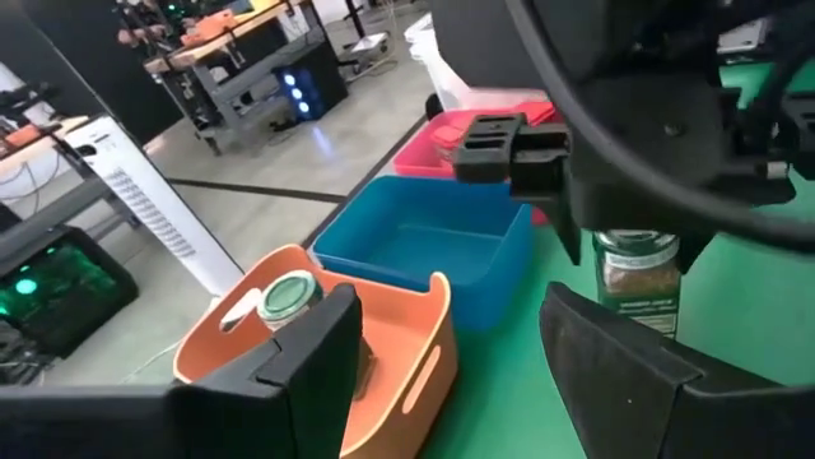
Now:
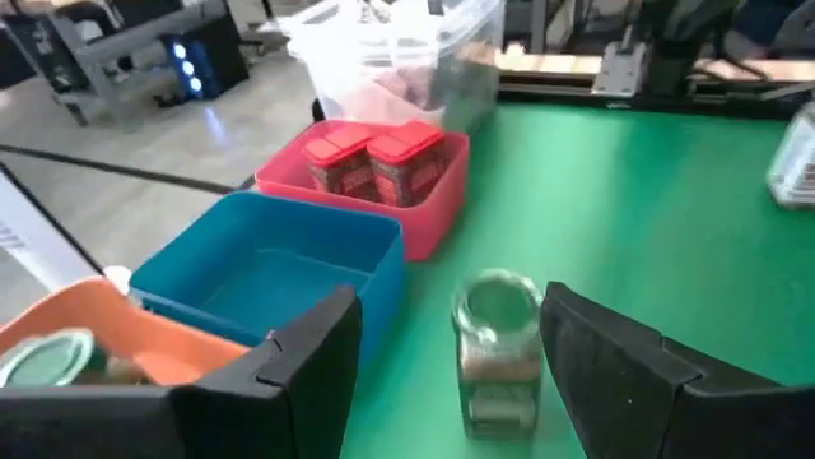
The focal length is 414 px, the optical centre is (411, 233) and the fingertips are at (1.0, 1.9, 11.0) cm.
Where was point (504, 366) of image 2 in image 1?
[646, 278]
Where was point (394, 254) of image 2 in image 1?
[521, 219]
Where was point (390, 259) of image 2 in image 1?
[518, 223]
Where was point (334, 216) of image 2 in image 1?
[465, 187]
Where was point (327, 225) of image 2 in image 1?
[459, 196]
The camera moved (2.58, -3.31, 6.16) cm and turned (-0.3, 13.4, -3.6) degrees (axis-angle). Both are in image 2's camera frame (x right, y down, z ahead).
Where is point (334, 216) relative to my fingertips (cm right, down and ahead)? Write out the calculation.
Same point in image 1: (465, 187)
Lens distortion: small
Corrected for the turn = (465, 187) rotated by (0.3, -13.4, 3.6) degrees = (371, 185)
Disparity in x = 371 - 334 = 37 px
Pixels from centre = 371 - 411 = -40 px
Depth = (focal length * move right - pixels from centre * move ahead) / disparity = (414 * 2.58 - (-40) * 6.16) / 37 = (1068.12 - (-246.4)) / 37 = 1314.52 / 37 = 35.5 cm
Right of the camera = (x - centre x) * depth / focal length = (334 - 411) * 35.5 / 414 = -6.6 cm
Down from the camera = (y - centre y) * depth / focal length = (216 - 233) * 35.5 / 414 = -1.5 cm
Offset = (right, down, depth) - fingertips = (-6.6, -1.5, 35.5) - (1.0, 1.9, 11.0) = (-7.6, -3.4, 24.5) cm
Between the fingers? no
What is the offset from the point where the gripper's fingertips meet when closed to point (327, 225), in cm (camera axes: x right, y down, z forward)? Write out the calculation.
Same point in image 1: (459, 196)
Lens distortion: small
Corrected for the turn = (459, 196) rotated by (0.3, -13.4, 3.6) degrees = (364, 194)
Disparity in x = 364 - 327 = 37 px
Pixels from centre = 364 - 411 = -47 px
Depth = (focal length * move right - pixels from centre * move ahead) / disparity = (414 * 2.58 - (-47) * 6.16) / 37 = (1068.12 - (-289.52)) / 37 = 1357.64 / 37 = 36.7 cm
Right of the camera = (x - centre x) * depth / focal length = (327 - 411) * 36.7 / 414 = -7.4 cm
Down from the camera = (y - centre y) * depth / focal length = (225 - 233) * 36.7 / 414 = -0.7 cm
Offset = (right, down, depth) - fingertips = (-7.4, -0.7, 36.7) - (1.0, 1.9, 11.0) = (-8.4, -2.6, 25.7) cm
Between the fingers? no
